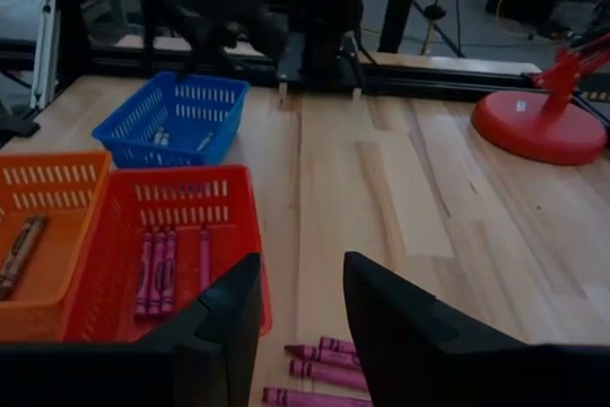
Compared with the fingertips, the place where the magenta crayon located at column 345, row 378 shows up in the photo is lower.
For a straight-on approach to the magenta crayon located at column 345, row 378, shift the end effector 3.8 centimetres right and 12.6 centimetres down.
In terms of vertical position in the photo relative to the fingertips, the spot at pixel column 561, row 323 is further down.
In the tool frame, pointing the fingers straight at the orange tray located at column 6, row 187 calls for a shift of 23.5 centimetres left and 3.9 centimetres down.
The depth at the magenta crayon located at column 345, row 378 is 22.9 centimetres.
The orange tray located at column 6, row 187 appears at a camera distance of 31.1 centimetres.
